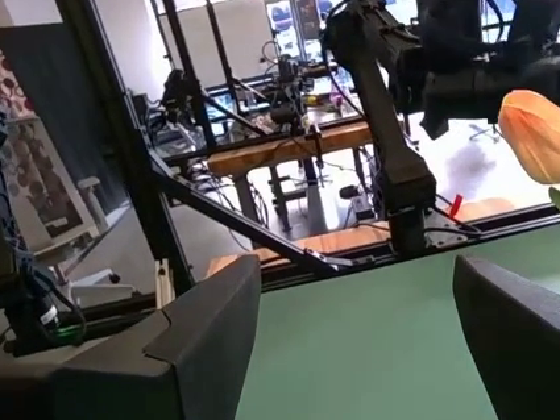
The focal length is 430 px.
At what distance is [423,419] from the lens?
0.396m

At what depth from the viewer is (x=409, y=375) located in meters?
0.450

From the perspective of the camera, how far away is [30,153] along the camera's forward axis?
8.548 ft

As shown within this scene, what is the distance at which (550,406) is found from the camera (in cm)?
6.7

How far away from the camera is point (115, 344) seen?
66 mm

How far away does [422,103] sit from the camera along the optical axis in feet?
1.433

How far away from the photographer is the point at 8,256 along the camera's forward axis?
26.09 inches

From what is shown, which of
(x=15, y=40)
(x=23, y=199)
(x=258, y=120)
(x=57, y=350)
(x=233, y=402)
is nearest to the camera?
(x=233, y=402)

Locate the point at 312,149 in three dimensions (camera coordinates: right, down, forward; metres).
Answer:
(0.132, -0.234, 1.644)

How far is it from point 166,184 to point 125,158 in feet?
0.207

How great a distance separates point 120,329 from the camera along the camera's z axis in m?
0.709

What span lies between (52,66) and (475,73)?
12.813 feet

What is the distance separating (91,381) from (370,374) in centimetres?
47.3

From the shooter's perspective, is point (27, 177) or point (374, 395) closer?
point (374, 395)

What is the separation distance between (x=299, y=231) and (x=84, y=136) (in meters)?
2.149

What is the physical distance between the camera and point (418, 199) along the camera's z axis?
1.986 feet

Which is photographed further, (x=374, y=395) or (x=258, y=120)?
(x=258, y=120)

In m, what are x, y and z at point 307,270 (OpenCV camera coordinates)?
(0.046, 0.096, 0.684)

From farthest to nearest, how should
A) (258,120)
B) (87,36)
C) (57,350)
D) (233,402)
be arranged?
(258,120) > (57,350) > (87,36) > (233,402)

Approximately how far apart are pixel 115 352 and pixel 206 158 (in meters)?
1.804

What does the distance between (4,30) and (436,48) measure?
3.942m

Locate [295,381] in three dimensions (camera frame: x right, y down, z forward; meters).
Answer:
(0.020, 0.196, 0.491)

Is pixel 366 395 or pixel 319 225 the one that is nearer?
pixel 366 395
